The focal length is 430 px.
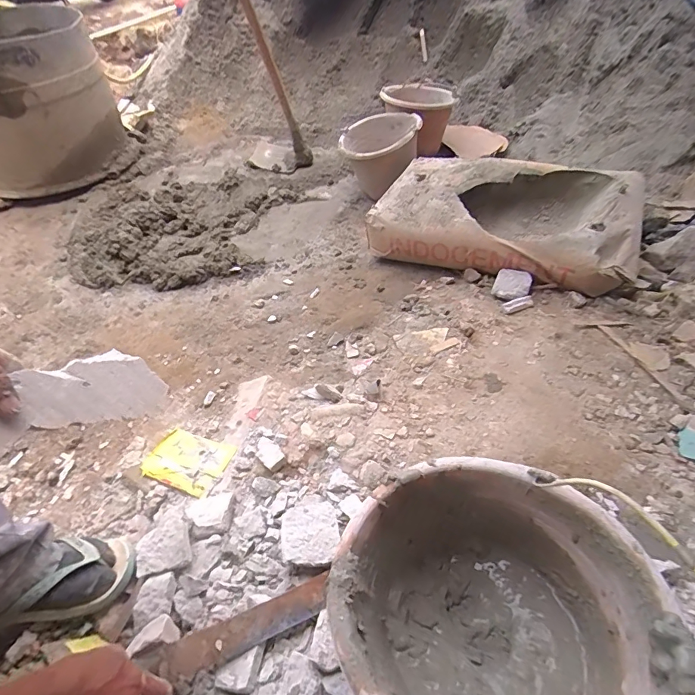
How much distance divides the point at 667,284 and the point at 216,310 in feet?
3.382

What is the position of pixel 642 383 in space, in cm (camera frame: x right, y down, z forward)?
(51.3, 6.3, 75.3)

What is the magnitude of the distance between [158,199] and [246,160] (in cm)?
40.3

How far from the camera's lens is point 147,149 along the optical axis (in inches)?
63.04

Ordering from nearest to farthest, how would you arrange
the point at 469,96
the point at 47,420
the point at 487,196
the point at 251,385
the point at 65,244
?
the point at 47,420
the point at 251,385
the point at 487,196
the point at 65,244
the point at 469,96

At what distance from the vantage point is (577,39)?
125.5cm

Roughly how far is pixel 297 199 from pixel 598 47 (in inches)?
38.82

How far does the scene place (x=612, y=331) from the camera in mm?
846

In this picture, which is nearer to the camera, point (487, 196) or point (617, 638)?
point (617, 638)

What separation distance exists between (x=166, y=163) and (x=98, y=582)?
4.813ft

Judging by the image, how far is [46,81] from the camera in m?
1.215

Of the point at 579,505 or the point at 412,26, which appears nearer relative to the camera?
the point at 579,505

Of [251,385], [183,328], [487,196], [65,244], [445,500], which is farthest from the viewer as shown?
[65,244]

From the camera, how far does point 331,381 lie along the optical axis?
87.7 centimetres

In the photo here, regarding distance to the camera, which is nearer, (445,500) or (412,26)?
(445,500)

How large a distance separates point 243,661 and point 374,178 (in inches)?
51.13

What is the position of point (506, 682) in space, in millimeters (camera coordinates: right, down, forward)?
(159, 337, 435)

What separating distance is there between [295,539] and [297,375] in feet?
1.295

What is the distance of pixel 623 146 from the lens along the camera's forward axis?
1185 millimetres

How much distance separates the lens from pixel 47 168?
1.354m

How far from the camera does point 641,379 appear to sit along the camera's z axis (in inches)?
29.94

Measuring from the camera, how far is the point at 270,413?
799mm

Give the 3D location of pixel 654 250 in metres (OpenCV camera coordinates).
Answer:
(0.688, -0.217, 0.973)
